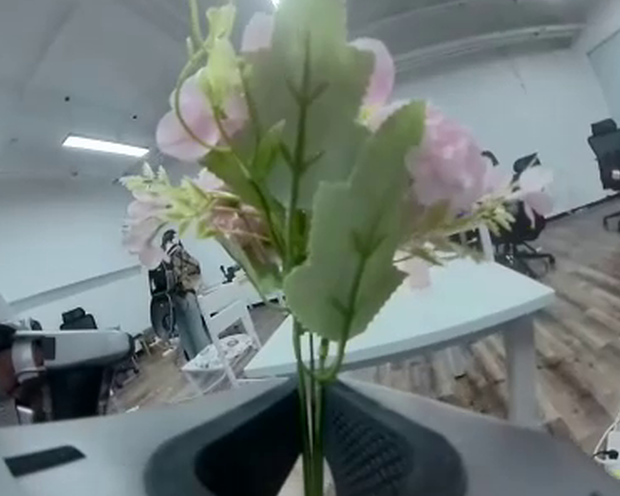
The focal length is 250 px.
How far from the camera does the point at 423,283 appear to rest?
57.9 centimetres

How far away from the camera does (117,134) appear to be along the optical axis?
3.023 m

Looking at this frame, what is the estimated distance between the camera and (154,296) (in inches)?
88.50

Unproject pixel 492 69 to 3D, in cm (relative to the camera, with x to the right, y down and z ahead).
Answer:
(284.7, -284.2, 293.9)

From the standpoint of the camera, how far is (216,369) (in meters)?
1.331

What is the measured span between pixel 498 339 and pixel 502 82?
13.104ft

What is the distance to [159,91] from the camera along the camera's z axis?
2847 mm

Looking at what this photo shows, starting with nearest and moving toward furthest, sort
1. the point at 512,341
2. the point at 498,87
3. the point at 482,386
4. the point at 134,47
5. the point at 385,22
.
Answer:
the point at 512,341 → the point at 482,386 → the point at 134,47 → the point at 385,22 → the point at 498,87

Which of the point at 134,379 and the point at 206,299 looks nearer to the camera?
the point at 206,299

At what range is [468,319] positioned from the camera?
379mm

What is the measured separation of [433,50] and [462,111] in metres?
0.990

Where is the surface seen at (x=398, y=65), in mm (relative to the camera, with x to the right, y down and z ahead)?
(1224, -2560, 2967)

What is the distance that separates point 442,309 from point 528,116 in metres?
4.476

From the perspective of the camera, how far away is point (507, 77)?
113.33 inches

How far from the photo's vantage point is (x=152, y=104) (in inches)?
119.49

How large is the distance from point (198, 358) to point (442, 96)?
176.21 inches

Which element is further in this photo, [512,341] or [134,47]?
[134,47]
